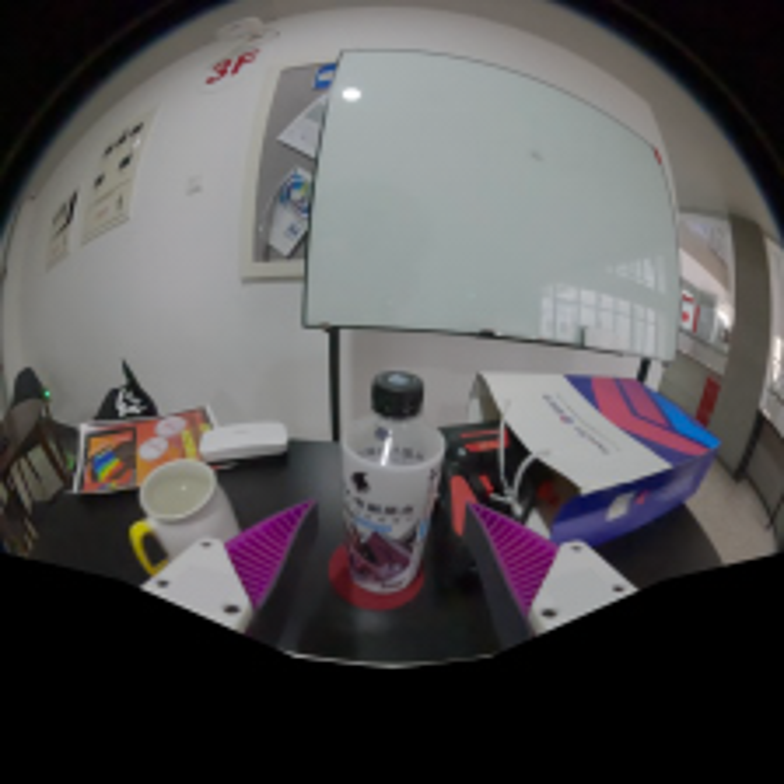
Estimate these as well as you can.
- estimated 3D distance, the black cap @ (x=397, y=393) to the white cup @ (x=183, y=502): 8in
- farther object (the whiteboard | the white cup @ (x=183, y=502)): the whiteboard
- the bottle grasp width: 2in
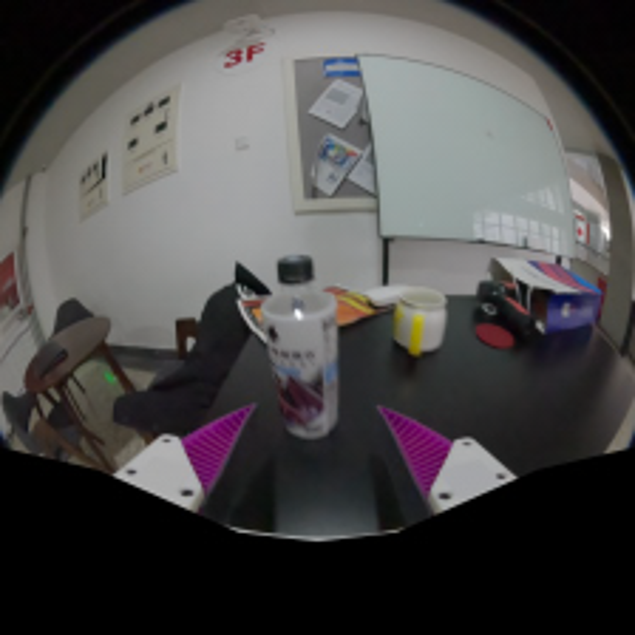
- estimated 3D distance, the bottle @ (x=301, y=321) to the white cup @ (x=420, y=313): 9in
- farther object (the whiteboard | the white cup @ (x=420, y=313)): the whiteboard
